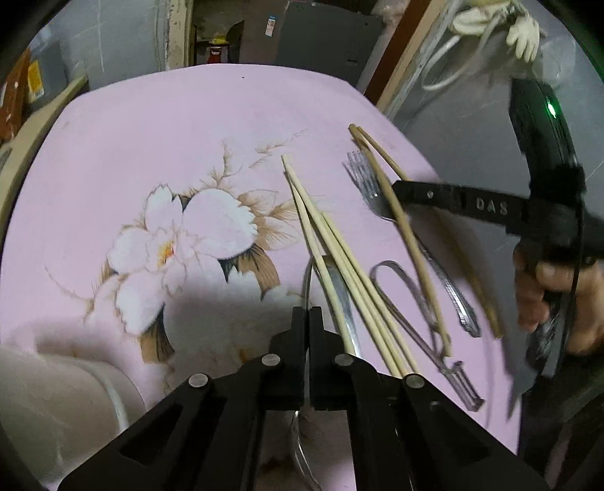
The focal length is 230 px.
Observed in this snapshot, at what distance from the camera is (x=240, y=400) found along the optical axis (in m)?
0.06

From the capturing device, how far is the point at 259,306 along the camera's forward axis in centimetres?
12.1

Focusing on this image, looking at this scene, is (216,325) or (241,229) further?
(241,229)

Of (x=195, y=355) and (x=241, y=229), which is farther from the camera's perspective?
(x=241, y=229)

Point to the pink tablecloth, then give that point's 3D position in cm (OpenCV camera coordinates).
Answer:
[159, 125], at (-13.3, -12.0, 15.8)

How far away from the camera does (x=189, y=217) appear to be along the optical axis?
130 millimetres

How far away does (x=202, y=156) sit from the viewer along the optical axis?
0.15 meters

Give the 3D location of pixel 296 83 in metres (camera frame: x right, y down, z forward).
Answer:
(-0.009, -0.227, 0.246)

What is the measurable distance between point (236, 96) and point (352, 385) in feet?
0.87

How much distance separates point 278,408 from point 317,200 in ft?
0.44

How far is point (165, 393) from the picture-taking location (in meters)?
0.09

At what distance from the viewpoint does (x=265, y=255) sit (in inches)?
5.36

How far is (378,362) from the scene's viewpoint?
123mm

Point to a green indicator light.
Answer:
[552, 110]

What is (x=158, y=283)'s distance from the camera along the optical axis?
0.11 m

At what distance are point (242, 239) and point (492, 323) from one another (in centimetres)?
22.4

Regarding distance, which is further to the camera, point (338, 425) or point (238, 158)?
point (238, 158)

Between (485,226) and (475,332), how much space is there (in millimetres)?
641

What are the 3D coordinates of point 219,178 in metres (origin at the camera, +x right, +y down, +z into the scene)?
(-0.058, -0.054, 0.149)
